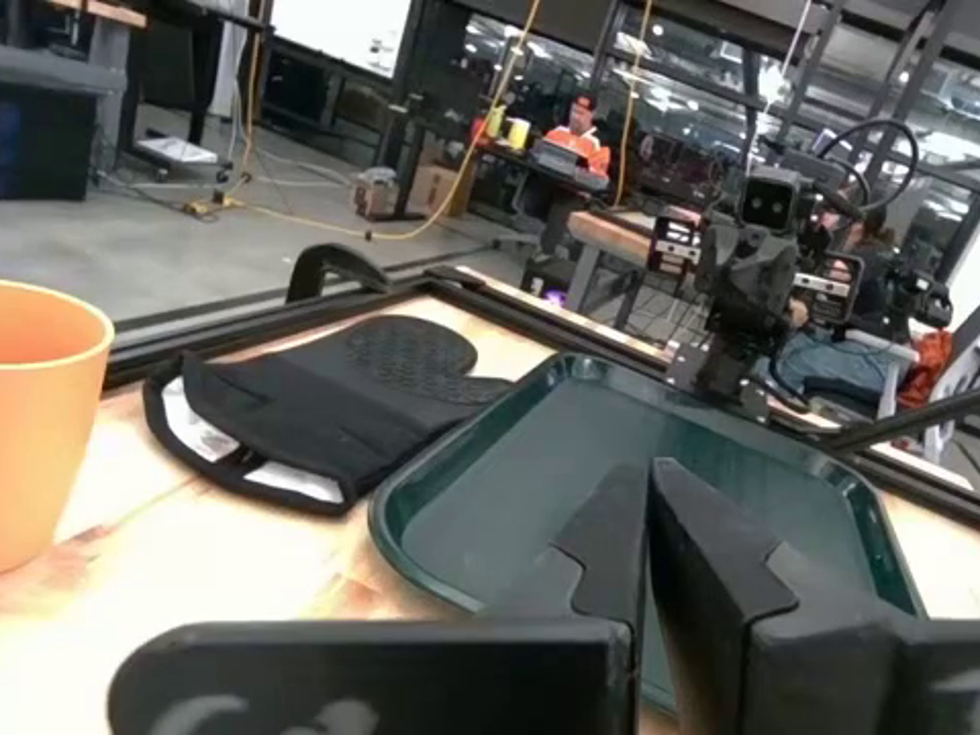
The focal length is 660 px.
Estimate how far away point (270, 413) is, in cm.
39.2
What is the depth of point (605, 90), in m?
5.050
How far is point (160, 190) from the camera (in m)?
3.625
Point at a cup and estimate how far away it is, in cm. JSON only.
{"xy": [15, 337], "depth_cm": 27.2}
